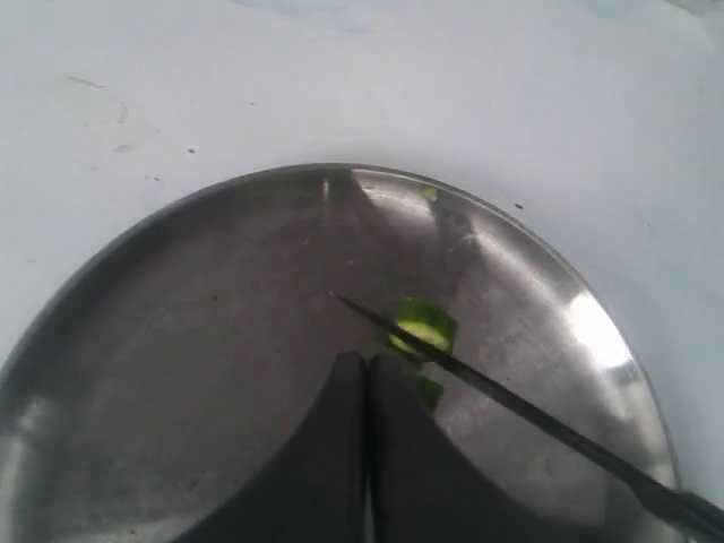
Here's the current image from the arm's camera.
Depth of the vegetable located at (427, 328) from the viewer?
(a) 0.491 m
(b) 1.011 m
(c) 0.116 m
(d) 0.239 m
d
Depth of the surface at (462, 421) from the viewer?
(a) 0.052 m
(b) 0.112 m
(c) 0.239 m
c
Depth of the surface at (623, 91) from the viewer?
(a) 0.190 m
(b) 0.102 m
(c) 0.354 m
c
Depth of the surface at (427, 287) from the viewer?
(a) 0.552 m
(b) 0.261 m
b
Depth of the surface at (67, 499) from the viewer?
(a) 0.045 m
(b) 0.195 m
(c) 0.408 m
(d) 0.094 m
b
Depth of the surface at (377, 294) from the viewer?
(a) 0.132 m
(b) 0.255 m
b
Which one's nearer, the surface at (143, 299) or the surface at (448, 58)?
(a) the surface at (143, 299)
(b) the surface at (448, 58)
a
